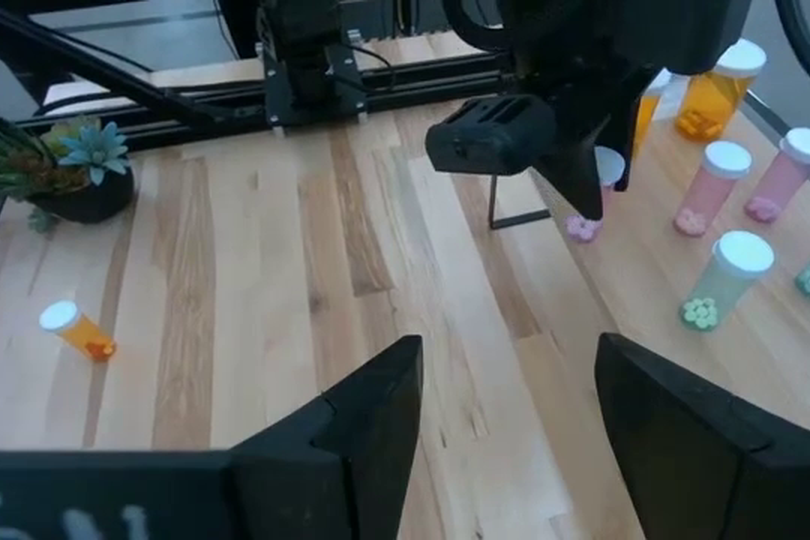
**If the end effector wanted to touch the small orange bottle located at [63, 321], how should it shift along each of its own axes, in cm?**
left by 33 centimeters; down by 11 centimeters; forward by 25 centimeters

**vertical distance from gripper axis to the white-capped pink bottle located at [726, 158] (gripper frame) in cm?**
up by 2 centimeters

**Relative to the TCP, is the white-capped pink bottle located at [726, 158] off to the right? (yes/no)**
yes

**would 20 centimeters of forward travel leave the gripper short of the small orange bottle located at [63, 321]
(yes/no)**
yes

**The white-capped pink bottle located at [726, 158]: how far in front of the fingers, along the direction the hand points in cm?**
19 centimeters

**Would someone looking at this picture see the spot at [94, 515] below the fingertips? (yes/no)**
yes

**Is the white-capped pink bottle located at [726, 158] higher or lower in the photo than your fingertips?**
higher

